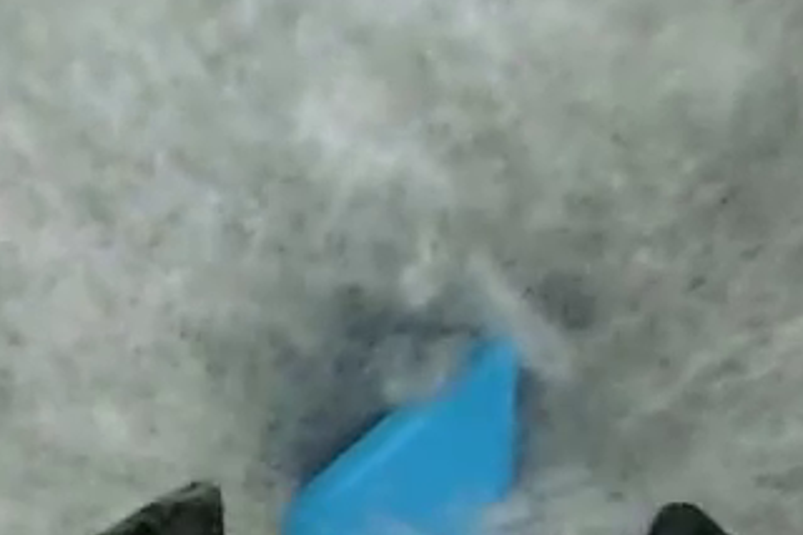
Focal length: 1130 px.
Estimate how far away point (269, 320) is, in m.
0.12
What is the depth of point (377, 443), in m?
0.12
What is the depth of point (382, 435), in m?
0.12
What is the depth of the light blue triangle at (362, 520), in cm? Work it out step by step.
True span ≈ 2.3 cm
Edge pixels: (285, 516), (493, 528)
Span in pixels = √((493 - 285)² + (528 - 516)²) = 208 px
Distance from the camera = focal length × true span / span in pixels = 1130 × 2.3 / 208 = 12.5 cm
